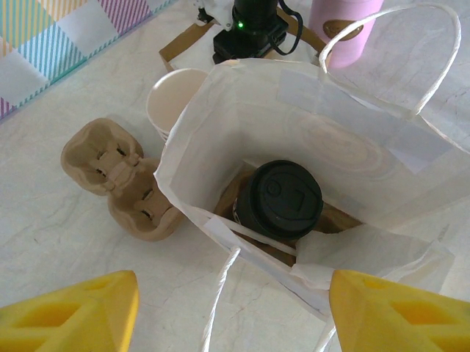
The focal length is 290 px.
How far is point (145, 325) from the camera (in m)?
0.41
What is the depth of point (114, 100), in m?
0.55
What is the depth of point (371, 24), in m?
0.45
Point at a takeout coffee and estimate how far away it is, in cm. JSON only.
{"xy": [279, 200], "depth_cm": 30.0}
